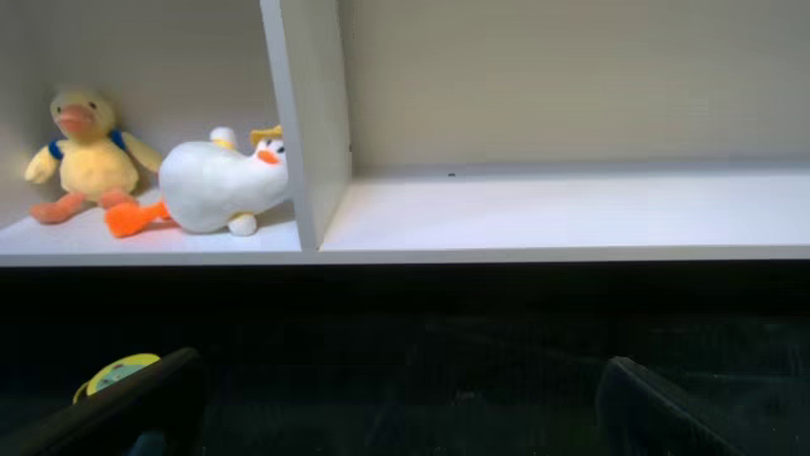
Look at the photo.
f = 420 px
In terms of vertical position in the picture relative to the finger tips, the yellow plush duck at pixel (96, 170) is further up.
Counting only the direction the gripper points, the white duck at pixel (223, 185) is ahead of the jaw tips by 22.4 cm.
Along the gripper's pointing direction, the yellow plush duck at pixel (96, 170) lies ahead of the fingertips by 30.2 cm.
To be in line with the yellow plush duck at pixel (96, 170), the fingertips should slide 30.4 cm left.
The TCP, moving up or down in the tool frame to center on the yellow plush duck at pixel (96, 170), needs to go 6.3 cm down.
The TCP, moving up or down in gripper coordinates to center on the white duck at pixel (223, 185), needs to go 4.7 cm down.
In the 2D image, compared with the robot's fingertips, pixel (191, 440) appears lower.
